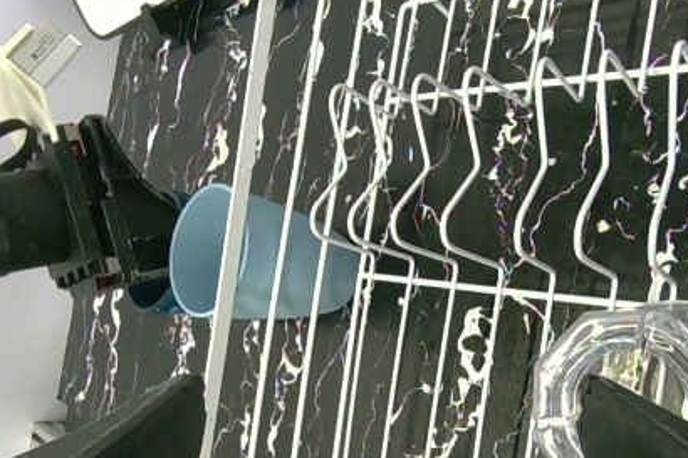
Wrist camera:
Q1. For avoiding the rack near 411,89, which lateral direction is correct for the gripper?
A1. left

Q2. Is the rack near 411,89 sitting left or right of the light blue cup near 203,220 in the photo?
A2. right

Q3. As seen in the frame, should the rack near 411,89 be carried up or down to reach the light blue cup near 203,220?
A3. down

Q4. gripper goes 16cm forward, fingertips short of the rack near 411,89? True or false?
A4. True.

